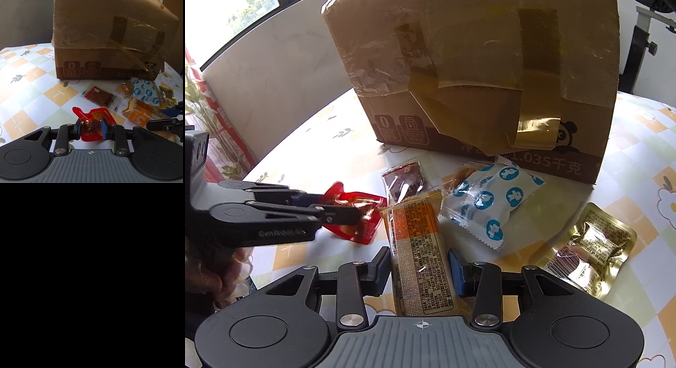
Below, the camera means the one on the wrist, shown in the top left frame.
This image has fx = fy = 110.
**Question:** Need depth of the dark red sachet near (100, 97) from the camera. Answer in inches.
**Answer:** about 7.9 inches

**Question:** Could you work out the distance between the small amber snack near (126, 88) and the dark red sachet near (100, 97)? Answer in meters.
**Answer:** about 0.066 meters

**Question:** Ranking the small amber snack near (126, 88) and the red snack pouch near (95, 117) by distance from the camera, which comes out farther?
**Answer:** the small amber snack

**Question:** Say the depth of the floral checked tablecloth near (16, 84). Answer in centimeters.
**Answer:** about 19.6 centimeters

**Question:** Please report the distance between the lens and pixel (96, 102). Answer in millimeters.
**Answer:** about 192 millimeters

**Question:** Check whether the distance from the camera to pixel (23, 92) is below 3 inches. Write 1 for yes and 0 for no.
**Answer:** 0

